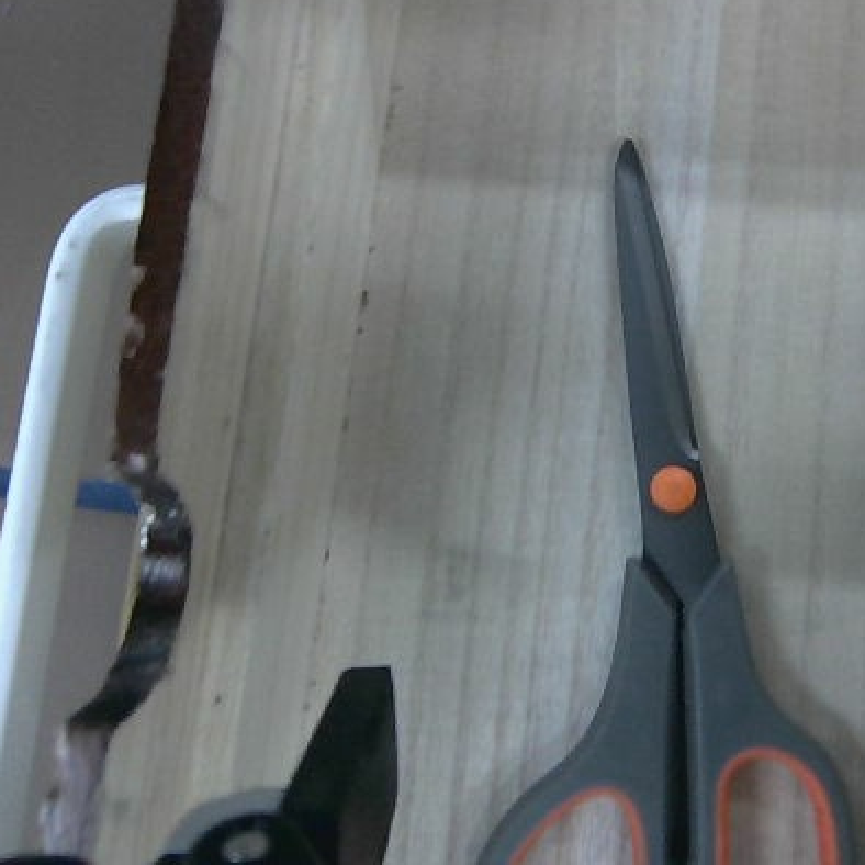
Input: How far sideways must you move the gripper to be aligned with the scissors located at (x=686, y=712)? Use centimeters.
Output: 1.5 centimeters to the right
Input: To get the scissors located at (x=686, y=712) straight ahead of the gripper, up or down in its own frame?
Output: down
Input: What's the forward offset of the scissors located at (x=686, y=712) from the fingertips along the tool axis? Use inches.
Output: approx. 2.9 inches
